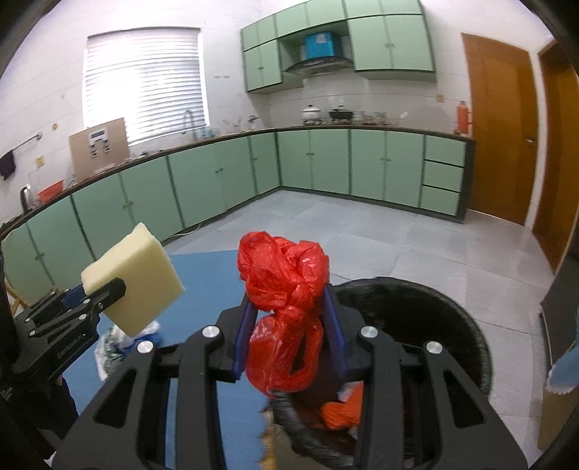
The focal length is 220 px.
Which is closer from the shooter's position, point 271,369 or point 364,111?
point 271,369

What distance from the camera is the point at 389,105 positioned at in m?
1.888

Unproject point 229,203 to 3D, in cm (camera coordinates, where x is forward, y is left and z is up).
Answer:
(213.2, 61.7, 33.5)

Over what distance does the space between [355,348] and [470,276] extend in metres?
1.423

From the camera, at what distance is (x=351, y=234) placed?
1589mm

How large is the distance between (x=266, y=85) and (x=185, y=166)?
1477 millimetres

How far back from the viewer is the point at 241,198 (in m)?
2.233

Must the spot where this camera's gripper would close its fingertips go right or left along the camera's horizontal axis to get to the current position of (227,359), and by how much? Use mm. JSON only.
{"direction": "left", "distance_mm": 24}

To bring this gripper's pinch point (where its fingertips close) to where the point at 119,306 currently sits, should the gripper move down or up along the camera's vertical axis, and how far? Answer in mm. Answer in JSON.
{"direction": "down", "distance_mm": 30}

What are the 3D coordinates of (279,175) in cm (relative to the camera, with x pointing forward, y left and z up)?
(261.5, 14.8, 74.8)

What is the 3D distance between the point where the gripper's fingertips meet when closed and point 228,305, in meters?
0.297

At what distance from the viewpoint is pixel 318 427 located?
0.978ft

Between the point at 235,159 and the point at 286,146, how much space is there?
658 mm

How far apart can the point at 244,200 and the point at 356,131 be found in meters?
1.315

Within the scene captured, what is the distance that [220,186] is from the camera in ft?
6.522

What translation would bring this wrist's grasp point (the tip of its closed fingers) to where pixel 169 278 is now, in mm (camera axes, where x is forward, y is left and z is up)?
(73, 127, -7)

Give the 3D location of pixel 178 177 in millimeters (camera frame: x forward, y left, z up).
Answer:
(1626, 941, 495)

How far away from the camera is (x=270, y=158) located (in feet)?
7.935

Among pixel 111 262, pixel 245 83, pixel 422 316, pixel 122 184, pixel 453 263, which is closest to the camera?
pixel 111 262

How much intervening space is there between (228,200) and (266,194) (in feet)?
1.949

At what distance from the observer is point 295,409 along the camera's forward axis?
0.200 m

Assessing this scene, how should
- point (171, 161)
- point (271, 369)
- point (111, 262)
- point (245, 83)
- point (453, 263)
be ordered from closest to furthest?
point (271, 369) < point (111, 262) < point (453, 263) < point (171, 161) < point (245, 83)

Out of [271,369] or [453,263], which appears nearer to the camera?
[271,369]

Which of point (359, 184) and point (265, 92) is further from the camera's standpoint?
point (265, 92)

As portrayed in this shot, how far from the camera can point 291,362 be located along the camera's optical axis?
0.104 m

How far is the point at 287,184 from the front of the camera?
262.6cm

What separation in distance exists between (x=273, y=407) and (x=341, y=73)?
110.81 inches
